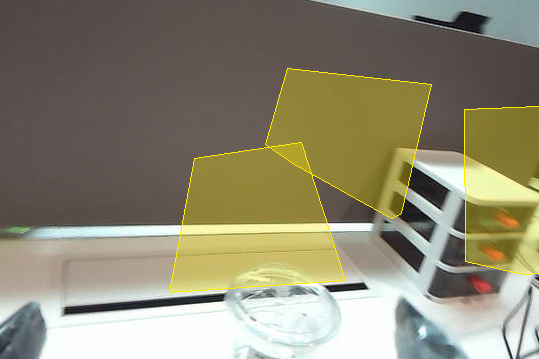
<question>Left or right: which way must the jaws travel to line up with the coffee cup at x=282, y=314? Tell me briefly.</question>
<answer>Measured against the claw, the coffee cup at x=282, y=314 lies right.</answer>
